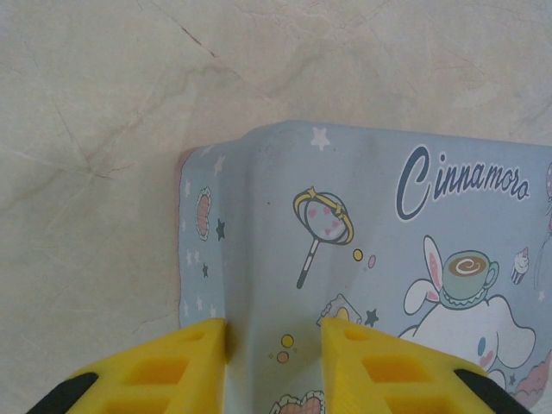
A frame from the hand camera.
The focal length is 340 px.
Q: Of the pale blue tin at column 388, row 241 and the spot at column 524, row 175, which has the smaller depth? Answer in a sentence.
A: Between the pale blue tin at column 388, row 241 and the spot at column 524, row 175, the one more in the foreground is the pale blue tin at column 388, row 241.
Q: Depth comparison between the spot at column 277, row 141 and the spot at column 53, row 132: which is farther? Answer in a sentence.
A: Comparing the spot at column 53, row 132 and the spot at column 277, row 141, the more distant object is the spot at column 53, row 132.
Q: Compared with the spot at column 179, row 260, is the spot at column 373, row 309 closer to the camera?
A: Yes
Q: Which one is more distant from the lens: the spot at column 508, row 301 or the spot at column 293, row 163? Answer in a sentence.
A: Between the spot at column 508, row 301 and the spot at column 293, row 163, the object deeper in the scene is the spot at column 508, row 301.
